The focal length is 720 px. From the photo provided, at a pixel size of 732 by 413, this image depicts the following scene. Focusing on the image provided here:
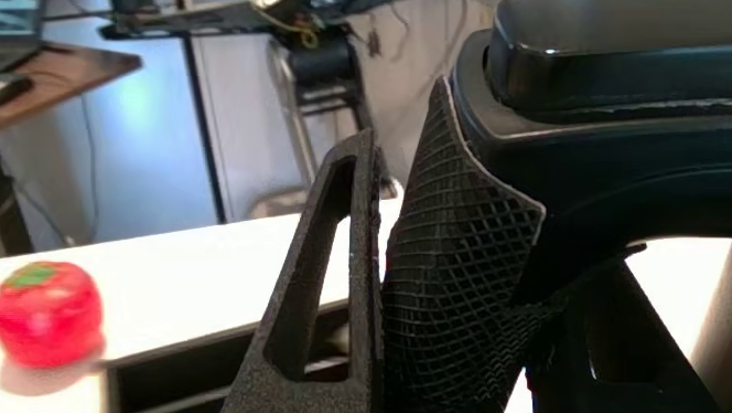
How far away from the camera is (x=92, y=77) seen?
1236mm

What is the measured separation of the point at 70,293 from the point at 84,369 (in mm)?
57

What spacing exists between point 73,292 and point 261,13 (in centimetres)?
100.2

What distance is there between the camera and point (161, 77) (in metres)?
1.732

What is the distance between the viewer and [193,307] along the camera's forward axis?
548mm

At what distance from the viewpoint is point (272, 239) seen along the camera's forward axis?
0.612m

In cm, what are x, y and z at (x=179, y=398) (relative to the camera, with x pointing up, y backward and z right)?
(-10.2, -38.4, -9.9)

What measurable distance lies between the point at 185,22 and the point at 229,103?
0.432 meters

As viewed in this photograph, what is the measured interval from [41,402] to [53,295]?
7.1cm

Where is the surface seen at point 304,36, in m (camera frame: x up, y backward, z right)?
(0.334, -1.411, -0.119)

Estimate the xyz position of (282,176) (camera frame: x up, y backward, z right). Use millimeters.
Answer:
(81, -1913, -220)

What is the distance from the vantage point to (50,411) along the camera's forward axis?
18.70 inches

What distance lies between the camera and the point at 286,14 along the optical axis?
137.5 centimetres

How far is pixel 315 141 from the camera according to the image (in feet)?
5.042

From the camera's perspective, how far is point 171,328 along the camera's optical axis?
0.531 metres

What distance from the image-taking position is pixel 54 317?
48.3 centimetres

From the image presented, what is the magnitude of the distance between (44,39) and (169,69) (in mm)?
326
